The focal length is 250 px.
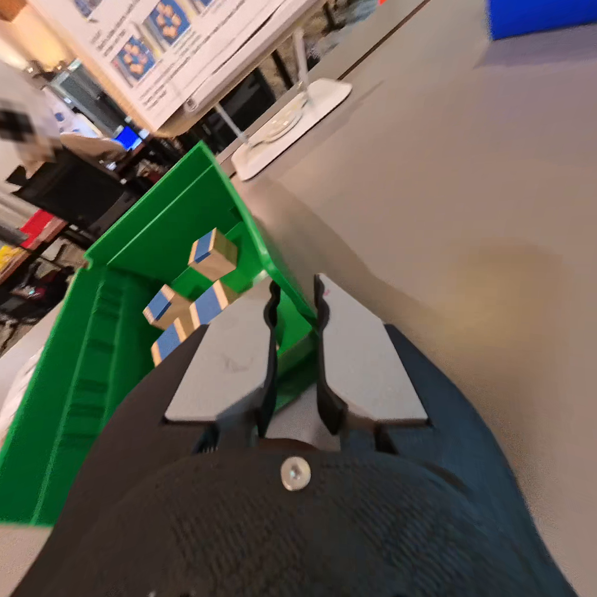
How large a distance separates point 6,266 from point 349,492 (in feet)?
10.88

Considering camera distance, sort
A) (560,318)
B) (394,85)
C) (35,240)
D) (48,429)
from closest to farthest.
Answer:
(560,318) < (48,429) < (394,85) < (35,240)

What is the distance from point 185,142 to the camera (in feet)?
7.21

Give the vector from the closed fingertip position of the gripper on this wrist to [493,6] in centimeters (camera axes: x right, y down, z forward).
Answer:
(18.5, -26.2, 8.4)

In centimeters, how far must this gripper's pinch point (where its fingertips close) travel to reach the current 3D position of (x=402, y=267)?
8.9

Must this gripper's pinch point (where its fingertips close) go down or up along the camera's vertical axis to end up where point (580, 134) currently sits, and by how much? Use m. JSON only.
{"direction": "up", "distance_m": 0.097}

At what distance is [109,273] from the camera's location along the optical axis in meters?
0.30

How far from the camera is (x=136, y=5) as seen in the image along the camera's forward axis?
27.5cm

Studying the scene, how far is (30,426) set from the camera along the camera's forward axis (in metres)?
0.16

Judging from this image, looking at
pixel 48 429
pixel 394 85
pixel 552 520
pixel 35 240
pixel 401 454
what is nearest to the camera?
pixel 401 454

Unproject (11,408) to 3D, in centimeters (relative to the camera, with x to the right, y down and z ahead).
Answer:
(-55.0, 21.1, 48.1)

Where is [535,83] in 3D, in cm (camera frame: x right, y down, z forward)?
(19.9, -18.1, 21.0)

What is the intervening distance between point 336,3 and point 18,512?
20.260ft

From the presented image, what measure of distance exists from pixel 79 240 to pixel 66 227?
48.0cm

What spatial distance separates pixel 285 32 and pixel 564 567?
18.88 inches

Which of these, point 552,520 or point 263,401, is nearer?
point 263,401

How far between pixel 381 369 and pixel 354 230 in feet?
0.60

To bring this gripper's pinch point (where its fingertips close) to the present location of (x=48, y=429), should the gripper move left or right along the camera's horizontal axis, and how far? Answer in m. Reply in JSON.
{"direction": "left", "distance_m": 0.168}

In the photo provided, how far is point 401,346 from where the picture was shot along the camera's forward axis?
0.09 meters

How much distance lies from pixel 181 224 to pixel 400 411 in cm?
32.8

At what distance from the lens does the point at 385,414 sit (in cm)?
6.5

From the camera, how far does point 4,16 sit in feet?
13.66

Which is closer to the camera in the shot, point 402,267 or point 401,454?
point 401,454

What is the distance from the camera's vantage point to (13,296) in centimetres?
197.8

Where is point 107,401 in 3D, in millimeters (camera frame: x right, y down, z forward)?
(-157, 84, 206)

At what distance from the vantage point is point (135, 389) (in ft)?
0.23

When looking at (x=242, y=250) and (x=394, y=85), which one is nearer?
(x=242, y=250)
